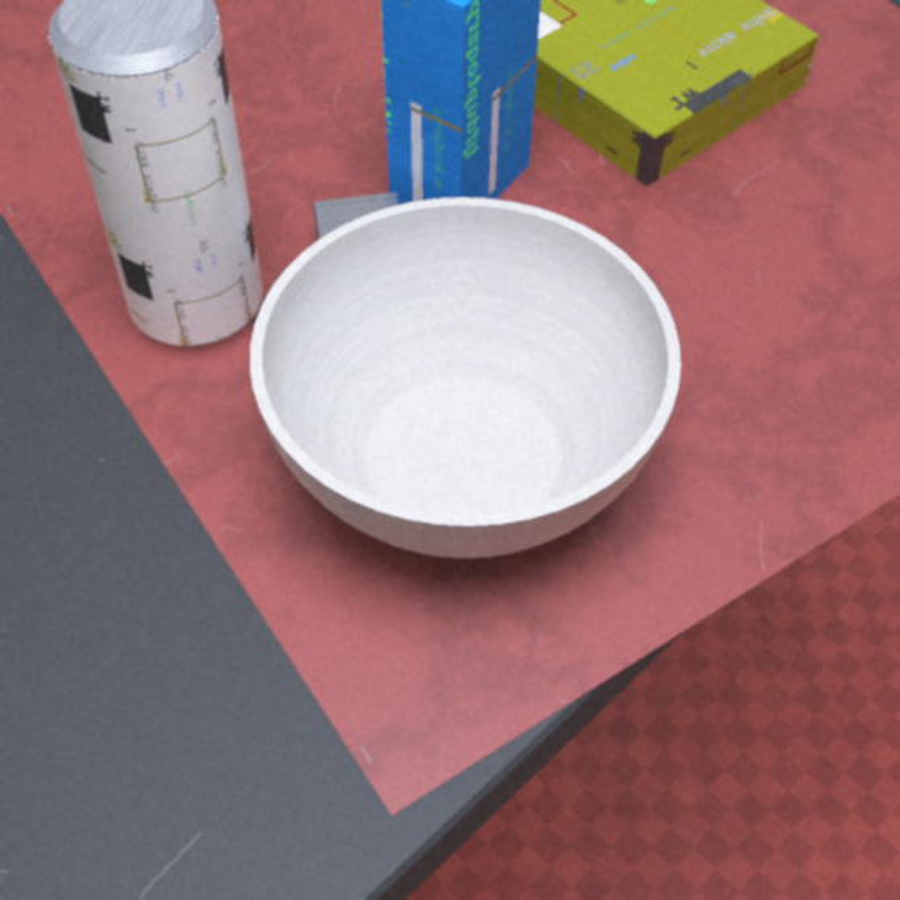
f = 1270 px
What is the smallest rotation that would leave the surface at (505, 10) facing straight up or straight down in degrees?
90

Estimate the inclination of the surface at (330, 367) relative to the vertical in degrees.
34

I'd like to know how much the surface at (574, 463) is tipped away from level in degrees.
46

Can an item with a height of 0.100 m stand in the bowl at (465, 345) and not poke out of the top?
no

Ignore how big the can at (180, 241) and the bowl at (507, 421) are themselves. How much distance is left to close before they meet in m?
0.034

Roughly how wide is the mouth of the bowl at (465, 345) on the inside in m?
0.132

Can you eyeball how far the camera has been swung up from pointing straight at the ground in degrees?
36

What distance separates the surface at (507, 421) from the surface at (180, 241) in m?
0.133

